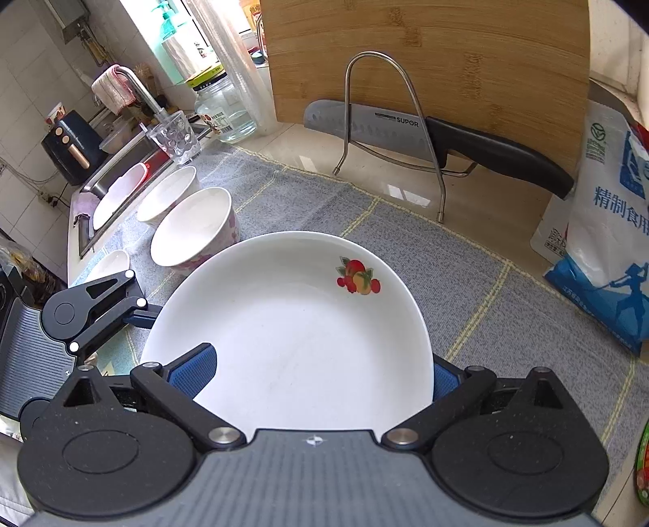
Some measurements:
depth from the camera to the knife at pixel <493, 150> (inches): 7
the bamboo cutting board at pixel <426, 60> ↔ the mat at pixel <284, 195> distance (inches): 9
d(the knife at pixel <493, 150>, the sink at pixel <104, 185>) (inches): 49
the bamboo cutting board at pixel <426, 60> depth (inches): 8
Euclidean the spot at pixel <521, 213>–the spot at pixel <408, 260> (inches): 5
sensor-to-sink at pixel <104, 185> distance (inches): 37
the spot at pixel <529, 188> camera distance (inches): 10
